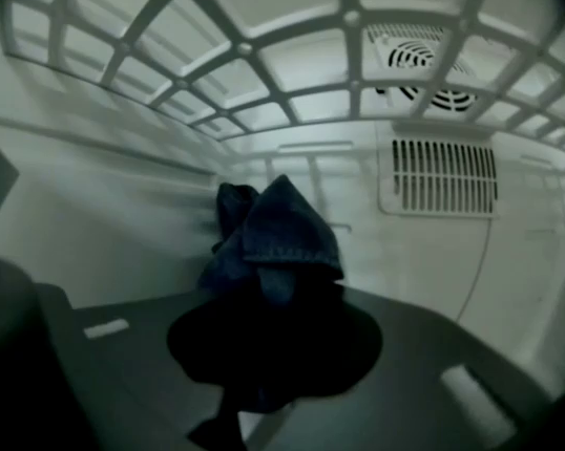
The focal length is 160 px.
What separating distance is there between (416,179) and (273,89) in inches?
4.01

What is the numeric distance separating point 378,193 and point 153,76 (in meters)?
0.158

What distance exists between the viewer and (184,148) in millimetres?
83

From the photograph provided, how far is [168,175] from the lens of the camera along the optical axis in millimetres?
78

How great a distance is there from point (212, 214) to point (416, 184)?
0.473ft

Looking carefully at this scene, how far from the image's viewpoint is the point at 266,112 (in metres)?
0.118

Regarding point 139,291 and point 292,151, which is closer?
point 139,291

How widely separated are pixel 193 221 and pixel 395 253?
0.135 m

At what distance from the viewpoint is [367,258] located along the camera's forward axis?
10.0 centimetres

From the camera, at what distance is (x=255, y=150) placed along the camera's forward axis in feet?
0.400

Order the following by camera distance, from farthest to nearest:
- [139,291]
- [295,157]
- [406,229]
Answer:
[295,157]
[406,229]
[139,291]

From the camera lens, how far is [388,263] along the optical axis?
0.095m

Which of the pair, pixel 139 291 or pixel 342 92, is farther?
pixel 342 92

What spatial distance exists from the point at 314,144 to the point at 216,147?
0.247 feet

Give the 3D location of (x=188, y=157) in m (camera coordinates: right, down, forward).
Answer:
(-0.062, -0.043, 0.088)

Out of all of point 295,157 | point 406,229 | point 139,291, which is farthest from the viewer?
point 295,157

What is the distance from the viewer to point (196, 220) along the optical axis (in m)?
0.101

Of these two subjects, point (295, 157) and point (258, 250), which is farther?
point (295, 157)

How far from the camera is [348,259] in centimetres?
10.5

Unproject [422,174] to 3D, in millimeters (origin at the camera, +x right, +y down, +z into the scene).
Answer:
(92, -30, 81)

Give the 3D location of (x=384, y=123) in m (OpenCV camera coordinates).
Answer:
(0.072, -0.068, 0.085)

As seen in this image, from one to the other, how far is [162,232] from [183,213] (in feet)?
0.059

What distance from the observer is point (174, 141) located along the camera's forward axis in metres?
0.076
